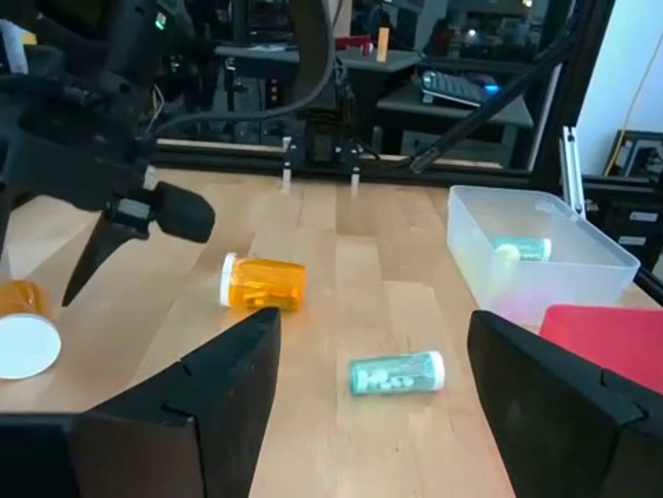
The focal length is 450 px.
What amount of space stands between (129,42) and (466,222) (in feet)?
1.097

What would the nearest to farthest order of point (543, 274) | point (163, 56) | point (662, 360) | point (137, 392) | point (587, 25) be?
point (137, 392) → point (163, 56) → point (662, 360) → point (543, 274) → point (587, 25)

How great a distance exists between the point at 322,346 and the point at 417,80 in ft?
3.543

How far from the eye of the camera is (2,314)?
0.955 ft

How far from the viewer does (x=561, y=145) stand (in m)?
0.654

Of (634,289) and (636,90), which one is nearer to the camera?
(634,289)

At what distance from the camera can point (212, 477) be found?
0.066 m

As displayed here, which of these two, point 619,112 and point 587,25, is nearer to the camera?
point 587,25

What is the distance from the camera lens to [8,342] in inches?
11.27

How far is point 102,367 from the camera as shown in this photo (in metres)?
0.313

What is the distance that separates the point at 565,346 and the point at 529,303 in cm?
8.1

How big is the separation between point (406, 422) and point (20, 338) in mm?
257

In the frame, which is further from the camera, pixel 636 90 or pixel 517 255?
pixel 636 90

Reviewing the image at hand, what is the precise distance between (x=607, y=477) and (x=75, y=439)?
63 mm

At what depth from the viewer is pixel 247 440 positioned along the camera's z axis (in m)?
0.082

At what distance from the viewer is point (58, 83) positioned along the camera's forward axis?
252 mm

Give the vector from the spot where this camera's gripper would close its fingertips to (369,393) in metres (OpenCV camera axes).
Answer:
(0.015, 0.079, 0.197)

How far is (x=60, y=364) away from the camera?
31.2 centimetres

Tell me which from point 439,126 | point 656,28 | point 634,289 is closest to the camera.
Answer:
point 634,289

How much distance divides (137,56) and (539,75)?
1.893 feet

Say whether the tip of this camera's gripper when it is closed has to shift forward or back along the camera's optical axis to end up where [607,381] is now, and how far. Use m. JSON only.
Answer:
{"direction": "back", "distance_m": 0.042}

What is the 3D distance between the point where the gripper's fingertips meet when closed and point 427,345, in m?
0.267

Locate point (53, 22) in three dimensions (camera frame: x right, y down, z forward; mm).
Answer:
(-139, -113, 224)

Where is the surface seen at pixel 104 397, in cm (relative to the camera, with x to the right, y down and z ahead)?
(-14.7, 9.6, 28.7)

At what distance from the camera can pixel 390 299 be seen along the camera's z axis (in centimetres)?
41.8

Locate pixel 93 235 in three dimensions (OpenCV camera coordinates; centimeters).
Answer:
(-16.0, -0.9, 30.1)

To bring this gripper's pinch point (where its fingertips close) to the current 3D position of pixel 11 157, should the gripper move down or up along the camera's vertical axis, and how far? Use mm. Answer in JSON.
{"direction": "up", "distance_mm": 67}
